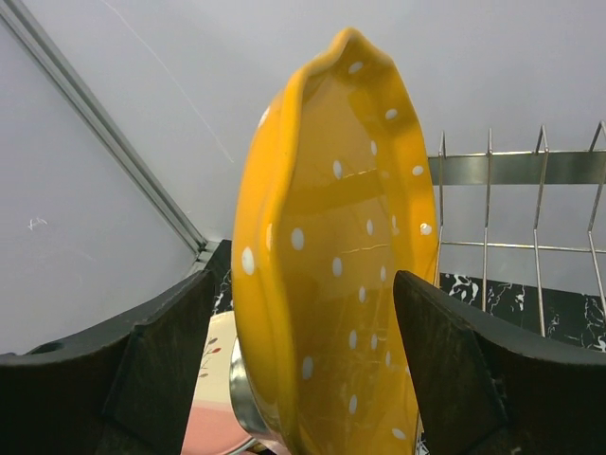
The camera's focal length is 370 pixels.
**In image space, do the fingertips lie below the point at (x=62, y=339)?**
No.

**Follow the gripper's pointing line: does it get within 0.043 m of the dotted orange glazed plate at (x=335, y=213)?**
Yes.

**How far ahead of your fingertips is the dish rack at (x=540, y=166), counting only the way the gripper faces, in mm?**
106 mm.

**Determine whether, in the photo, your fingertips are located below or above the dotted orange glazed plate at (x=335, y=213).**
Below.

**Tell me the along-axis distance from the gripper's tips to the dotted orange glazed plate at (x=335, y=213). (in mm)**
21 mm.

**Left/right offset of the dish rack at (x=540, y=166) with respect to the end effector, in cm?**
15.5 cm right.

